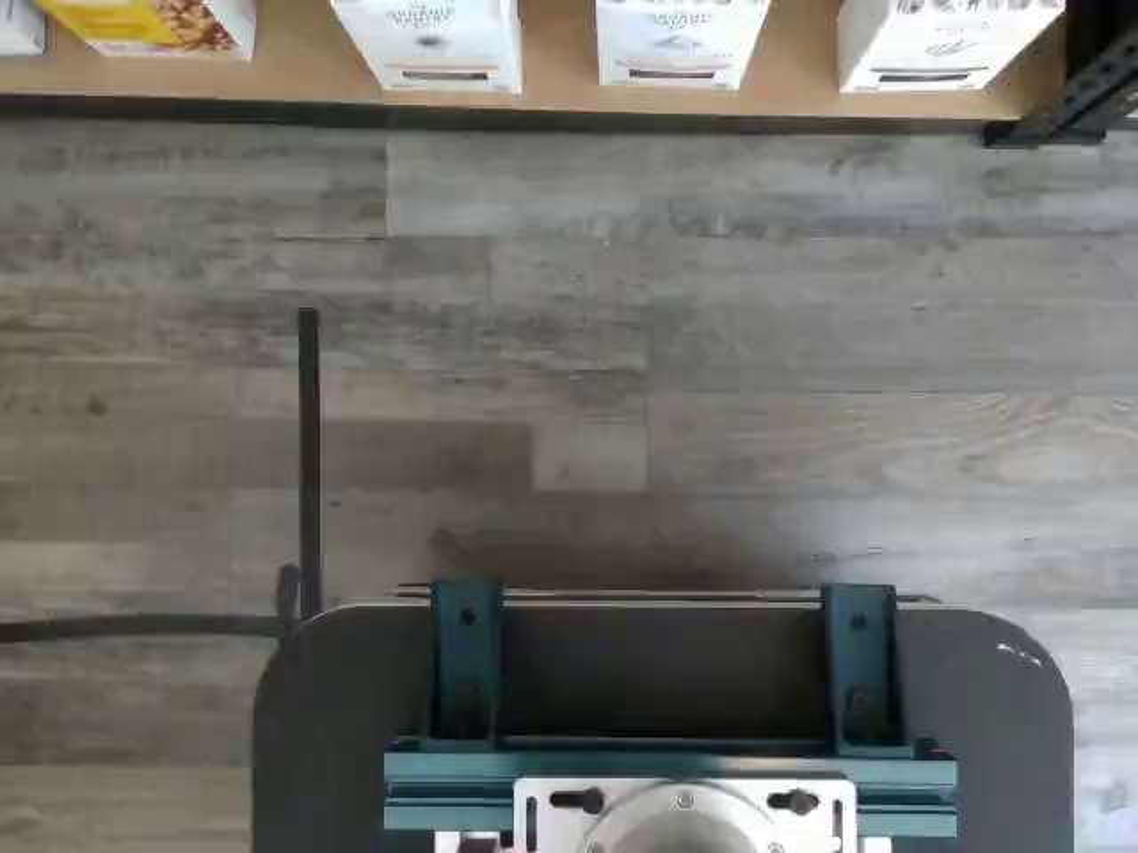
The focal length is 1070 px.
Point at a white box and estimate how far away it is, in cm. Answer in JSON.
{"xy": [898, 45], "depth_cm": 79.9}
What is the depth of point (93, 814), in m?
0.996
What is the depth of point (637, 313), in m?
0.990
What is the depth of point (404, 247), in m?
0.997
